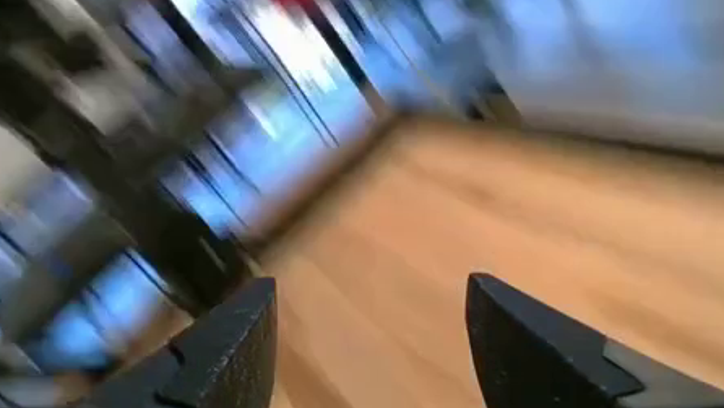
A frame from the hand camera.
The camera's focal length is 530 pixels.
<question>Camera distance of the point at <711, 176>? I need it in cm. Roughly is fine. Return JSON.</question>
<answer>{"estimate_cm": 42}</answer>
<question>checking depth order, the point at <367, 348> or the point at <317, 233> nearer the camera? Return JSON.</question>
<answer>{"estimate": "point at <367, 348>"}</answer>
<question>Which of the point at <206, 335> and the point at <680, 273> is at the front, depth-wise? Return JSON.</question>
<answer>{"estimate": "point at <206, 335>"}</answer>
